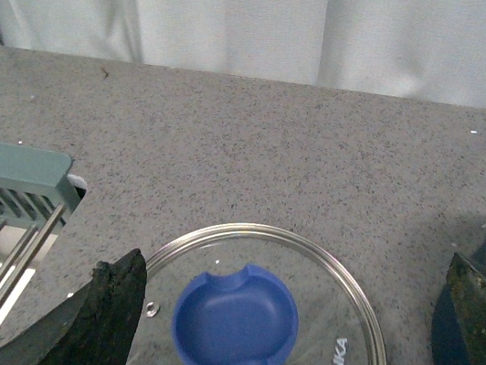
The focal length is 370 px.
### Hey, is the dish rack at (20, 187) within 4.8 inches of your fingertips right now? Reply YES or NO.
NO

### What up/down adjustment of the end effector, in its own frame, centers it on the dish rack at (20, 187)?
down: 3.2 inches

